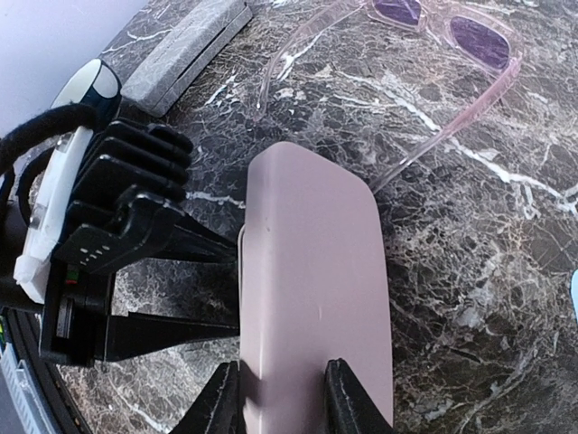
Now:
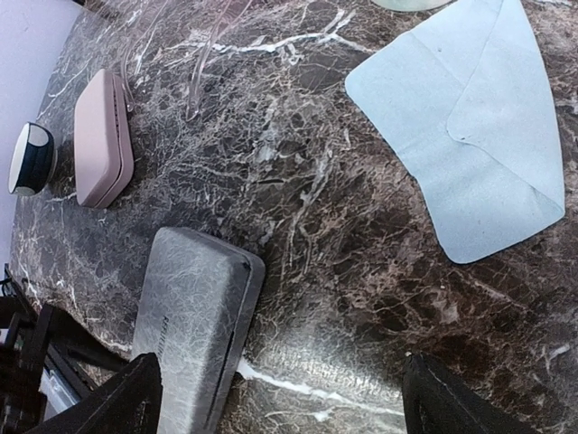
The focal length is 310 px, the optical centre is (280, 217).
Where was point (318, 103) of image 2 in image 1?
[542, 287]
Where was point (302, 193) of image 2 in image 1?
[495, 383]
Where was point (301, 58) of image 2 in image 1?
[537, 215]
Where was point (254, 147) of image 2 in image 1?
[459, 302]
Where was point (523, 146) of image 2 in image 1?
out of view
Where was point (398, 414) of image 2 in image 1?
out of view
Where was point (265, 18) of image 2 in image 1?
[499, 126]
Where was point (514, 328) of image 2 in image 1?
out of view
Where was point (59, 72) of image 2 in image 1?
[150, 14]
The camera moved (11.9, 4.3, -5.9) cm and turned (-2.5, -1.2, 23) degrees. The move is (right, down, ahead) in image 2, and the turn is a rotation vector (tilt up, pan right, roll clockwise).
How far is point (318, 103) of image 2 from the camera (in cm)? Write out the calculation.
Match in image 1: (542, 287)
Lens distortion: too large to triangulate
Depth ≈ 17.5 cm
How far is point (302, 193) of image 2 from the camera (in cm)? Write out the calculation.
Match in image 1: (495, 383)
Lens distortion: too large to triangulate
Depth ≈ 17.2 cm
